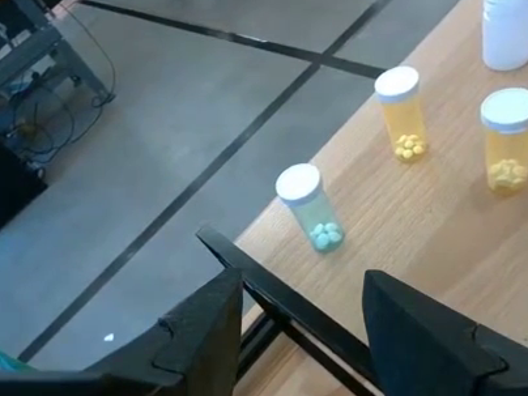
Query: So is the yellow medicine bottle at (397, 81) left of the fingers, or right of them?
1) left 2) right
Result: 2
Query: From the camera's perspective on the wrist, up or down to point at the yellow medicine bottle at (397, 81)?
1) up 2) down
Result: 1
Query: how far ahead of the gripper tips is the yellow medicine bottle at (397, 81) along its axis
1) 173 millimeters 2) 282 millimeters 3) 459 millimeters
Result: 1
